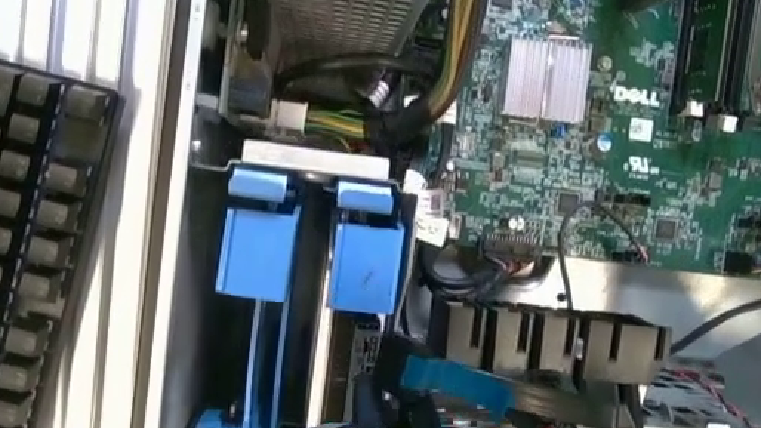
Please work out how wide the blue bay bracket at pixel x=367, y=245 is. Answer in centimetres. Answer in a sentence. The width of the blue bay bracket at pixel x=367, y=245 is 2 cm.
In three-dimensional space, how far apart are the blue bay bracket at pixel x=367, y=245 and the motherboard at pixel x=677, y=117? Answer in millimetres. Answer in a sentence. Measured in 3D, the distance from the blue bay bracket at pixel x=367, y=245 to the motherboard at pixel x=677, y=117 is 239 mm.
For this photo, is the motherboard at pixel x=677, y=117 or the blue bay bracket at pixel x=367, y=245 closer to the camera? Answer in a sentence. Weighing the motherboard at pixel x=677, y=117 against the blue bay bracket at pixel x=367, y=245 for camera distance, the nearer is the blue bay bracket.
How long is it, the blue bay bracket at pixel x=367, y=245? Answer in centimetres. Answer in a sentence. The overall length of the blue bay bracket at pixel x=367, y=245 works out to 4 cm.
